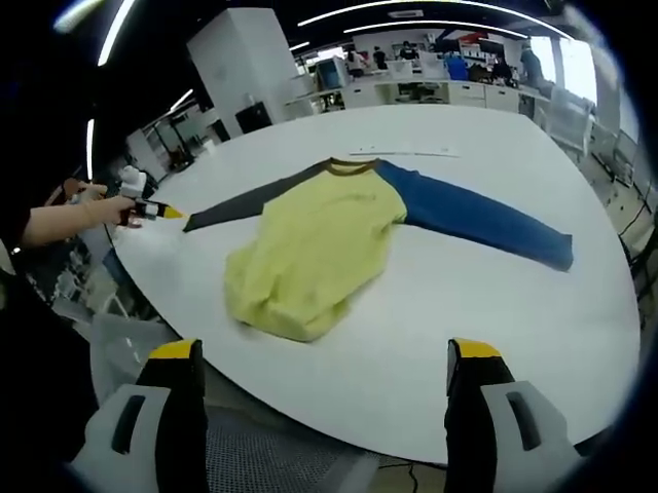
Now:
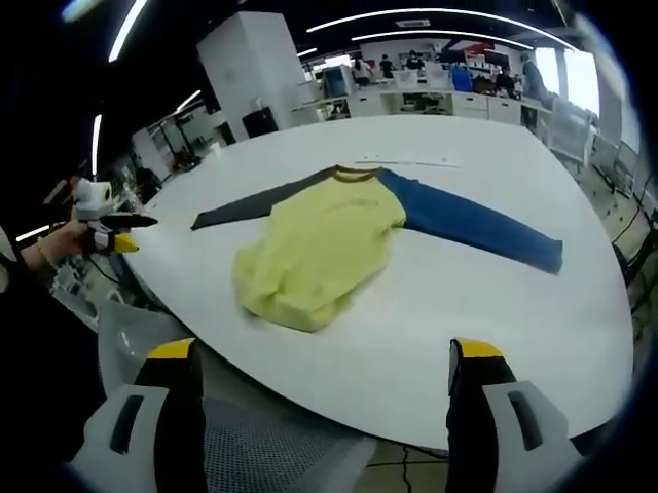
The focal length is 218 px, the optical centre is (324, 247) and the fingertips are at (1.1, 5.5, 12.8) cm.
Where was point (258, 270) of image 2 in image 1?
[248, 276]
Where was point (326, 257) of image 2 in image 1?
[321, 259]
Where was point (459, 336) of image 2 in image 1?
[457, 336]
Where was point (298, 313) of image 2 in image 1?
[291, 323]
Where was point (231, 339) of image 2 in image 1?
[224, 349]
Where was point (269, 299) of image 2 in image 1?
[262, 307]
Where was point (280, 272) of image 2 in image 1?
[272, 277]
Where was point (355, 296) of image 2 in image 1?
[353, 301]
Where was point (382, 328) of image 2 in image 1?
[383, 336]
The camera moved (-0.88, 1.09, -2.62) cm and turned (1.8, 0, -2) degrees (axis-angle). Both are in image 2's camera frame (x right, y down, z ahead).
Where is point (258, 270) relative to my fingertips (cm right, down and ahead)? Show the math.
Same point in image 1: (248, 276)
Lens distortion: too large to triangulate
Depth ≈ 32.0 cm
Right of the camera ≈ -10.1 cm
Down from the camera ≈ 3.5 cm
Offset = (right, down, depth) - fingertips = (-10.1, 3.5, 32.0) - (1.1, 5.5, 12.8) = (-11.2, -2.0, 19.2) cm
Between the fingers? no
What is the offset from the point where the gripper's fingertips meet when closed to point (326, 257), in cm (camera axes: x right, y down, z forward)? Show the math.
Same point in image 1: (321, 259)
Lens distortion: small
With the camera's turn undone = (321, 259) rotated by (-1.8, 0, 2) degrees = (320, 266)
Shift in y = 266 - 257 = 9 px, too small to triangulate
Depth ≈ 33.9 cm
Right of the camera = (x - centre x) * depth / focal length = (326 - 324) * 33.9 / 218 = 0.3 cm
Down from the camera = (y - centre y) * depth / focal length = (257 - 247) * 33.9 / 218 = 1.6 cm
Offset = (right, down, depth) - fingertips = (0.3, 1.6, 33.9) - (1.1, 5.5, 12.8) = (-0.8, -3.9, 21.1) cm
Between the fingers? no
